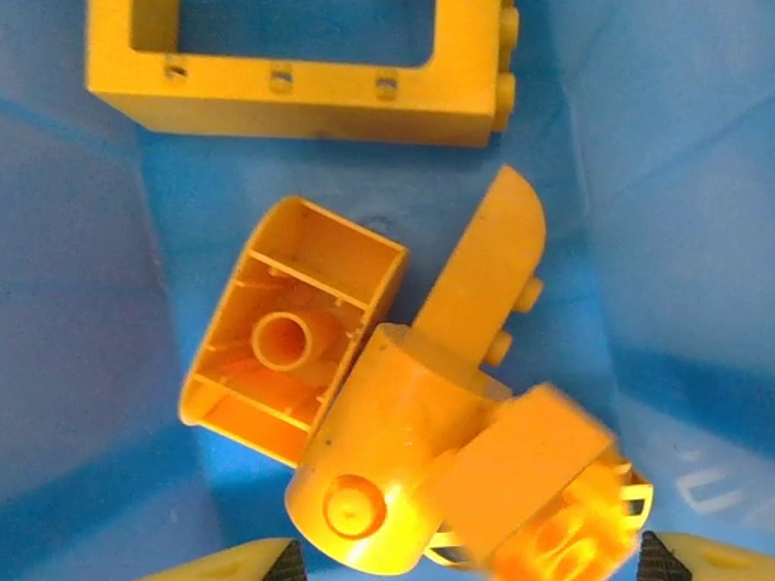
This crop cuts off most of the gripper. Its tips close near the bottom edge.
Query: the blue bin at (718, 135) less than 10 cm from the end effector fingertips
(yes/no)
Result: Yes.
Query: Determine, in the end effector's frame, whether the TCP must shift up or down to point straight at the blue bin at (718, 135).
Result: Up.
